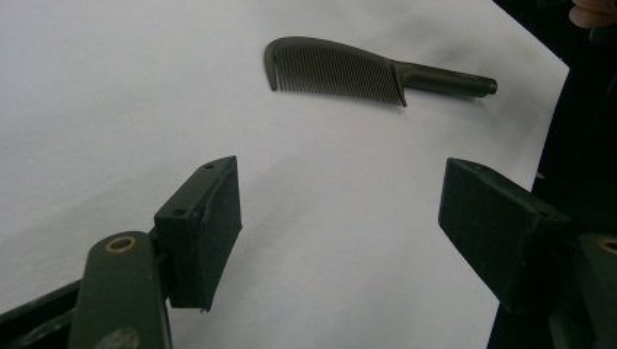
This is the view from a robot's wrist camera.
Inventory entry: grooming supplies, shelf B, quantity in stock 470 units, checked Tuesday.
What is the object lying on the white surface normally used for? It is used for tidying and untangling hair.
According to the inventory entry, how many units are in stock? There are 470 units in stock.
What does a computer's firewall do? It monitors network traffic and blocks connections that its rules don't allow.
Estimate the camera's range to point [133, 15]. Looks like 7.3 inches.
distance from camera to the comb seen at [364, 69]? 9.4 inches or so.
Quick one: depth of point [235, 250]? Depth: 5.5 inches.
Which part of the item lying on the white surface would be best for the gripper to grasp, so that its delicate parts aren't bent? Grasp it by the handle, keeping the jaws away from the thin teeth.
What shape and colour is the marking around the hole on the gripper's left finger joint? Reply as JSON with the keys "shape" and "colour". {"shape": "ring", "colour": "gold"}
